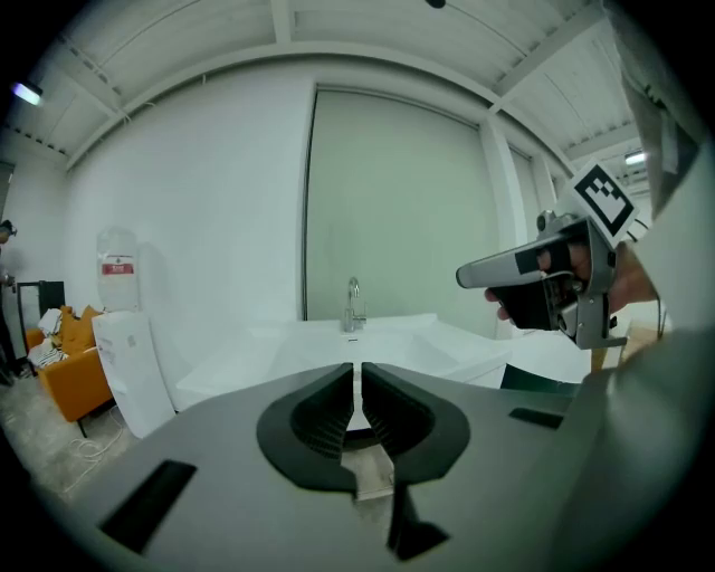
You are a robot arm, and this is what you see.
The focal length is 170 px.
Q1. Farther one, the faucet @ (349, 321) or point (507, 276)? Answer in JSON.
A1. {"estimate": "faucet @ (349, 321)"}

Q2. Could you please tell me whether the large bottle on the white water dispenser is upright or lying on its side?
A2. Upright

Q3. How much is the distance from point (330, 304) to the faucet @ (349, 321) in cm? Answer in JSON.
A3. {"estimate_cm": 23.8}

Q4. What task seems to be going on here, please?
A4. Someone seems to be using hand-held grippers near a white sink.

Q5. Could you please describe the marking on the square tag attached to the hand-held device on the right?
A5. A black-and-white blocky square pattern

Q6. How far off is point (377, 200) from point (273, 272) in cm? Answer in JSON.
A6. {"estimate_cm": 74.1}

